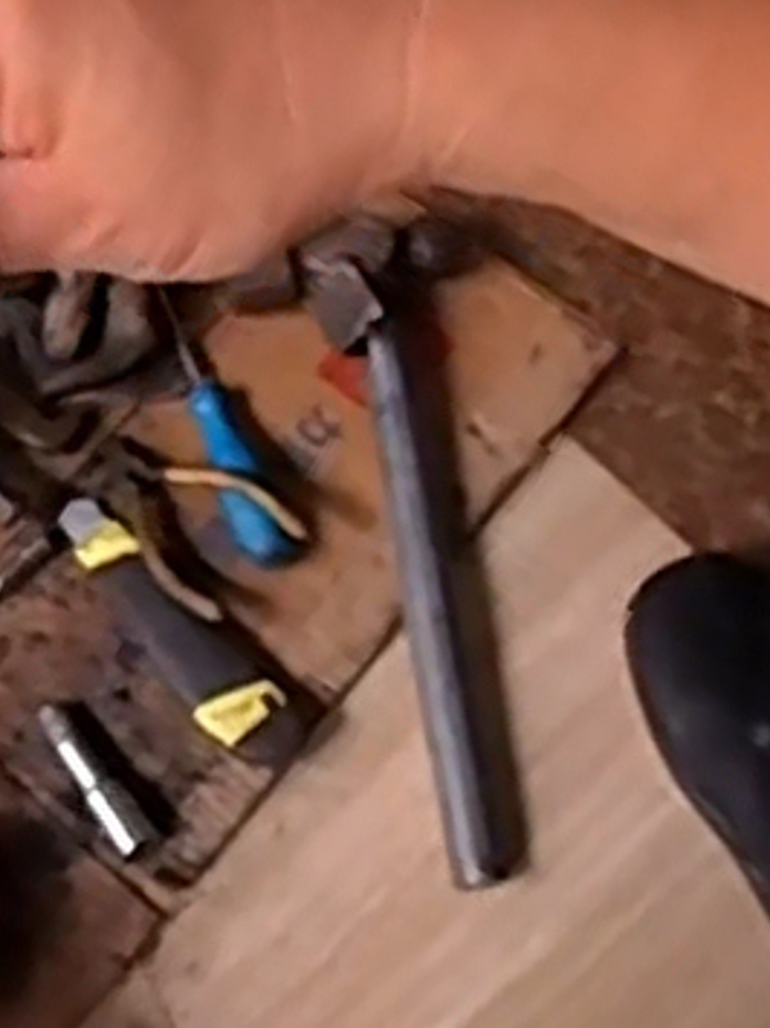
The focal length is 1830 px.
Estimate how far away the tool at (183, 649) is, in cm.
85.4
